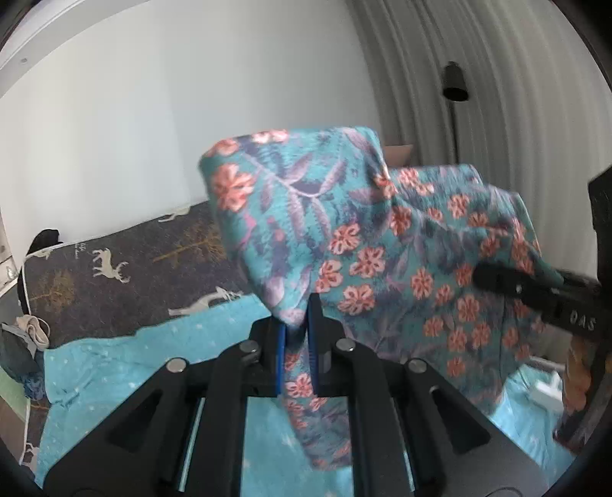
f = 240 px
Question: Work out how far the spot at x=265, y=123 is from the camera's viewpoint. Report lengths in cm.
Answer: about 112.2 centimetres

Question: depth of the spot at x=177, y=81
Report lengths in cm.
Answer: about 90.4 centimetres

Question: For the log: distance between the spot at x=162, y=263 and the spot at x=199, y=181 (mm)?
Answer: about 453 millimetres

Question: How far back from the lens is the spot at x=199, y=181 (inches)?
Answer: about 42.8 inches

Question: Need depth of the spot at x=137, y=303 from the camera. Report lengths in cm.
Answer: about 78.6 centimetres

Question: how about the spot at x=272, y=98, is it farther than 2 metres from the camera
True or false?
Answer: false

